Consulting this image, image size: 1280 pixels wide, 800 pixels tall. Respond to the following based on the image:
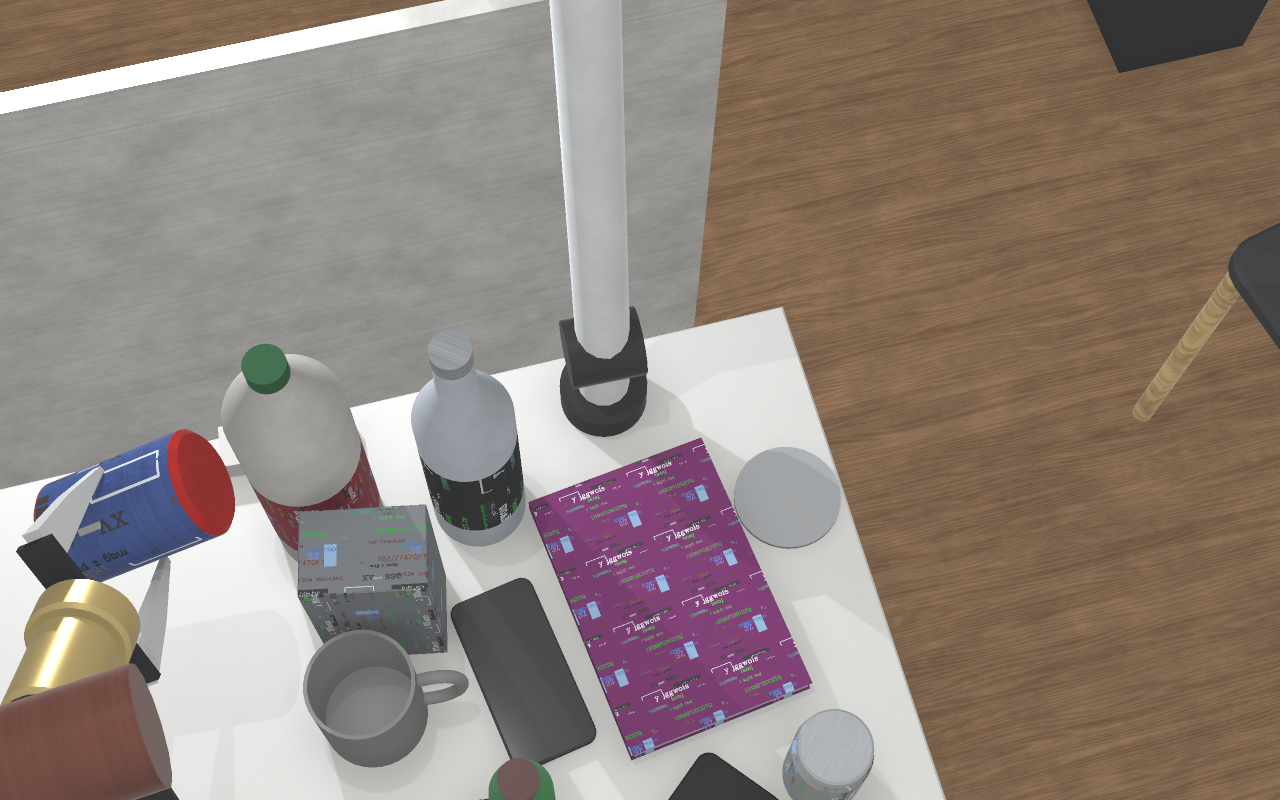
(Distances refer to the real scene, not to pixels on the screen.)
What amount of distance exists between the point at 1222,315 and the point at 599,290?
46.85 inches

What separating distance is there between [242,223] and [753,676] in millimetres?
649

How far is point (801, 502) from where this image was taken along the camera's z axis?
4.809 feet

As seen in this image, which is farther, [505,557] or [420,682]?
[505,557]

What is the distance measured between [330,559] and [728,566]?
1.103ft

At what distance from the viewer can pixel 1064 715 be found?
92.83 inches

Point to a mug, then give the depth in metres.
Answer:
(372,697), 1.395 metres

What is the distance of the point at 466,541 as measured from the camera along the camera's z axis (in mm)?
1442

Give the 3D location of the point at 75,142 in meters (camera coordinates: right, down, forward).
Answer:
(-0.468, -0.213, 1.464)

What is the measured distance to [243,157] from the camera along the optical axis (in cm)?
154.7

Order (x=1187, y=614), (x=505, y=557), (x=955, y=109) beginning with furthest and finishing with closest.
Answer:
(x=955, y=109), (x=1187, y=614), (x=505, y=557)

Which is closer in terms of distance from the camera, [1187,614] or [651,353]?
[651,353]

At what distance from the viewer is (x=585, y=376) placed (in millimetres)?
1389

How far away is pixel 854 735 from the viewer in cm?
128.6

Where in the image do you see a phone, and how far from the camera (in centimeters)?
(523,673), 140.0 centimeters

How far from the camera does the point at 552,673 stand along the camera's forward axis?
4.596ft

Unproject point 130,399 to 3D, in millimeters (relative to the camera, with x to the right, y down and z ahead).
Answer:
(-550, -1, 1906)

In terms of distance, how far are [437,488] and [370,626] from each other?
11.5cm

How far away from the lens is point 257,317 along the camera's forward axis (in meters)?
1.815
